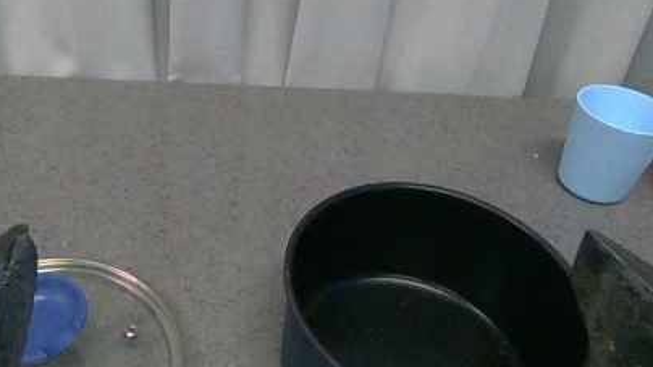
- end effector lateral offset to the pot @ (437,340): Right by 12.0 cm.
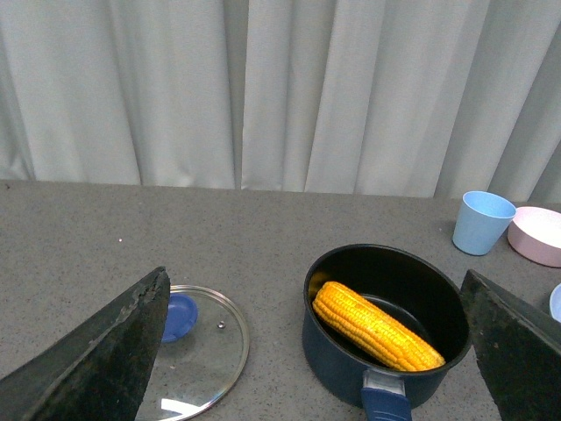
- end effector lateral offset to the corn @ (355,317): Right by 6.9 cm.
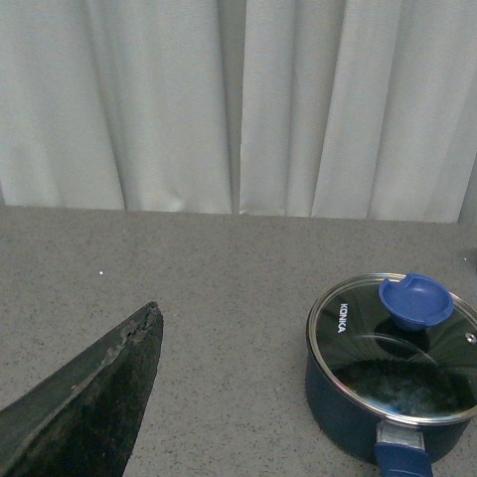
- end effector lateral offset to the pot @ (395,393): Right by 7.4 cm.
